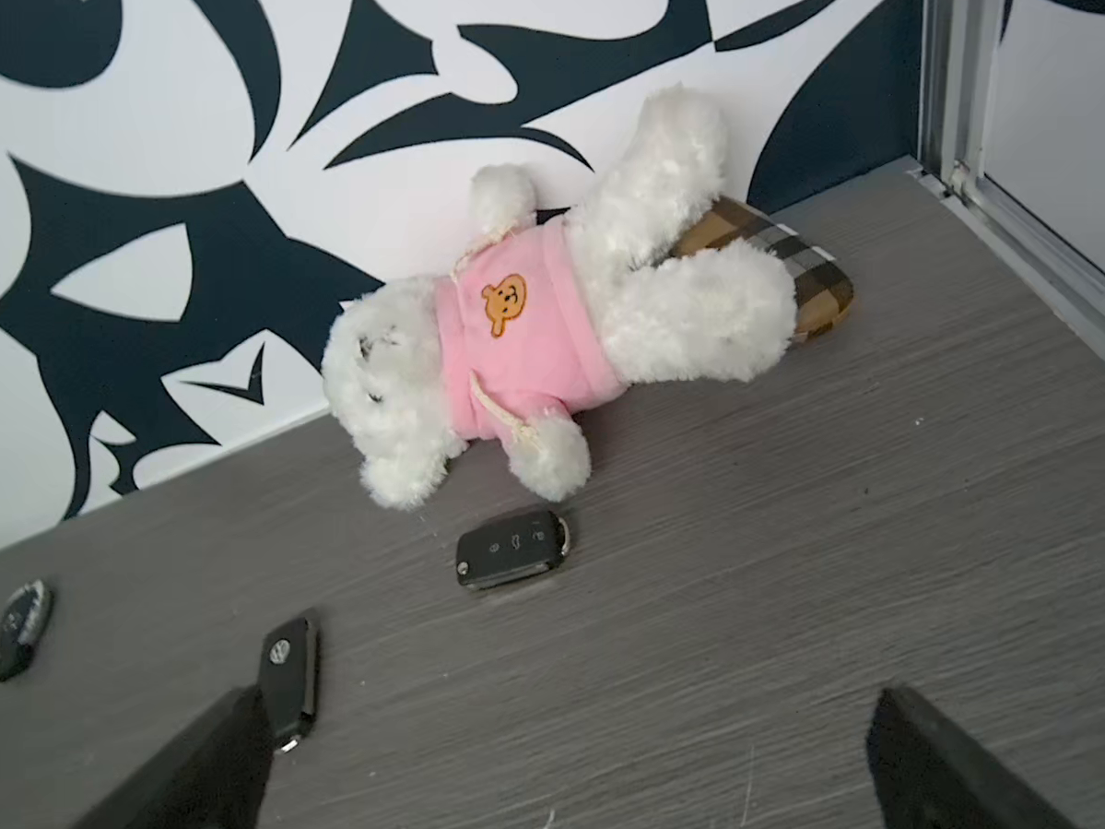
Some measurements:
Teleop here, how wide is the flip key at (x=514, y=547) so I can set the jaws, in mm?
39 millimeters
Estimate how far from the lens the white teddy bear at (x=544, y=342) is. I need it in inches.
15.0 inches
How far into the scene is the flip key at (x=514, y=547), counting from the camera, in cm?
37.0 centimeters
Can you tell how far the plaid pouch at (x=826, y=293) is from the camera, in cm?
38.8 centimeters
